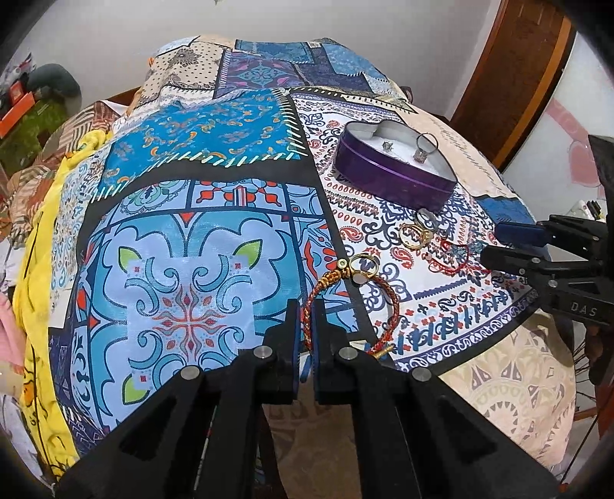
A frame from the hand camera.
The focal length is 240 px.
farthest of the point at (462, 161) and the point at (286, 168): the point at (462, 161)
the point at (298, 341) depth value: 3 inches
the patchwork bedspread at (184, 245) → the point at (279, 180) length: 3 inches
